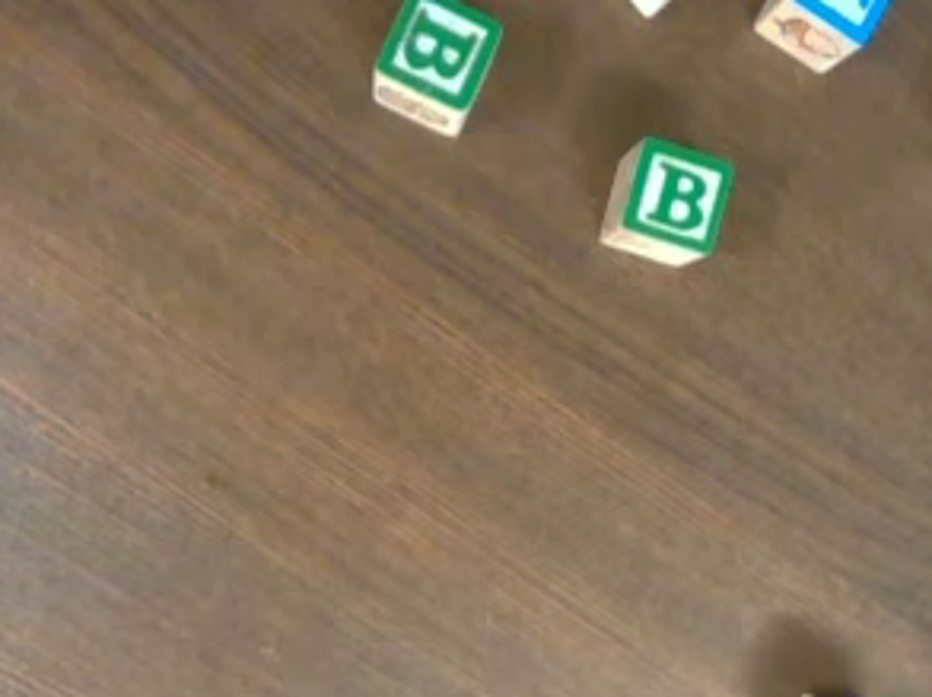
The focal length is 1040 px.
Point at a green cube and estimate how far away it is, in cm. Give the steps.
Position in the image: (443, 46)
Edges: (388, 36), (481, 83)
Apparent size = sqrt((481 - 388)**2 + (83 - 36)**2) = 104 px
Physical size ~ 3.1 cm
Depth = focal length * physical size / apparent size = 1040 * 3.1 / 104 = 31.0 cm
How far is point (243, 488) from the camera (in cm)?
32.9
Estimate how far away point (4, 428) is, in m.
0.32
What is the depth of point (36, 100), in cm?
31.9
